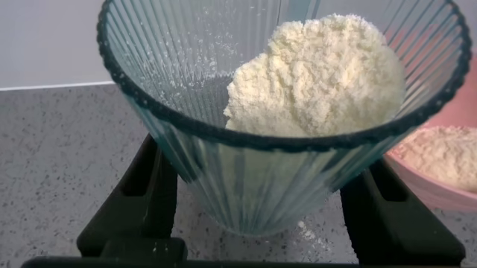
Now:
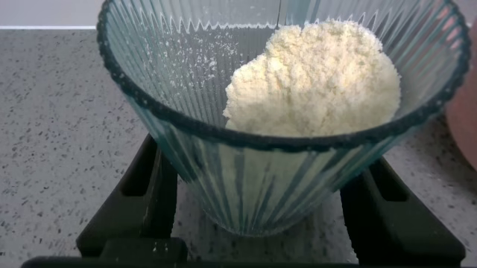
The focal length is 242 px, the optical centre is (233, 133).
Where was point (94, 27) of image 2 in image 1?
[87, 84]
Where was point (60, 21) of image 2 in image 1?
[57, 81]
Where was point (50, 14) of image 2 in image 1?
[49, 76]
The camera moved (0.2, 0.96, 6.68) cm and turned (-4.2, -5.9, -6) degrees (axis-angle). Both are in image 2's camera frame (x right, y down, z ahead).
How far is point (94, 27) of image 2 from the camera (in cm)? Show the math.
Match in image 1: (87, 84)
Lens distortion: small
Corrected for the turn = (87, 84) rotated by (4.2, 5.9, 6) degrees = (123, 55)
Disparity in x = 123 - 94 = 29 px
Pixels from centre = 123 - 233 = -110 px
Depth = (focal length * move right - pixels from centre * move ahead) / disparity = (242 * 0.2 - (-110) * 6.68) / 29 = (48.4 - (-734.8)) / 29 = 783.2 / 29 = 27.0 cm
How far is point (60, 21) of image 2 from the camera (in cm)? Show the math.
Match in image 1: (57, 81)
Lens distortion: small
Corrected for the turn = (57, 81) rotated by (4.2, 5.9, 6) degrees = (96, 50)
Disparity in x = 96 - 60 = 36 px
Pixels from centre = 96 - 233 = -137 px
Depth = (focal length * move right - pixels from centre * move ahead) / disparity = (242 * 0.2 - (-137) * 6.68) / 36 = (48.4 - (-915.16)) / 36 = 963.56 / 36 = 26.8 cm
